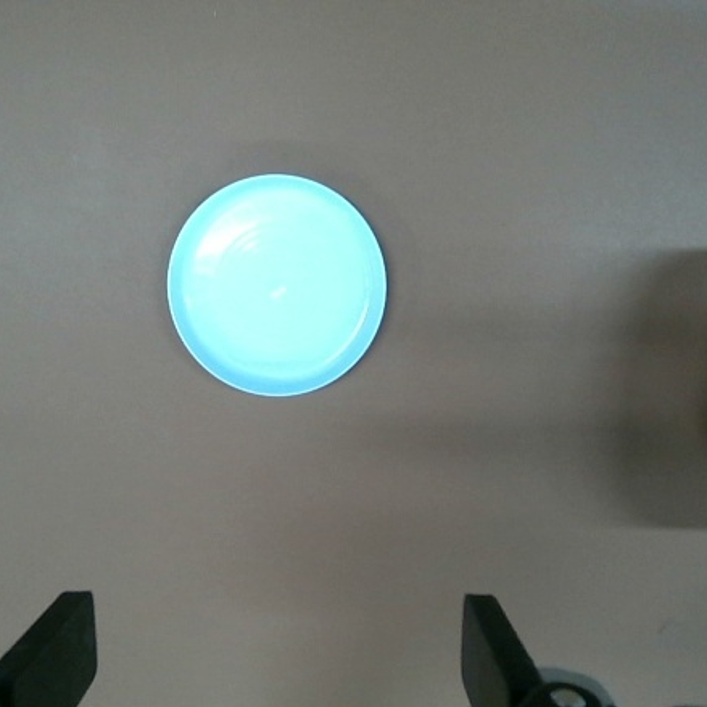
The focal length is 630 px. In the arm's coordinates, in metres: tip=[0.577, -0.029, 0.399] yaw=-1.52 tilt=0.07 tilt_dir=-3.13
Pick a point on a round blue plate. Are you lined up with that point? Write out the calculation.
Round blue plate: at (277, 282)
Going straight down, the gripper lands at: (307, 393)
Gap right in the picture ≈ -0.023 m
Gap up in the picture ≈ 0.097 m
Picture right, in the arm's axes = (cos(yaw), sin(yaw)) = (cos(-1.52), sin(-1.52)) = (0.051, -0.999)
Picture up, in the arm's axes = (-sin(yaw), cos(yaw)) = (0.999, 0.051)
Move = gap right × picture right + gap up × picture up = -0.023 × (0.051, -0.999) + 0.097 × (0.999, 0.051) = (0.096, 0.028) m
Target = tip + move = (0.577, -0.029) + (0.096, 0.028) = (0.673, -0.001) m
Length of the move = √(0.096² + 0.028²) = 0.100 m
Lined up (within 0.02 m)? 0.100 ≥ 0.02, so no
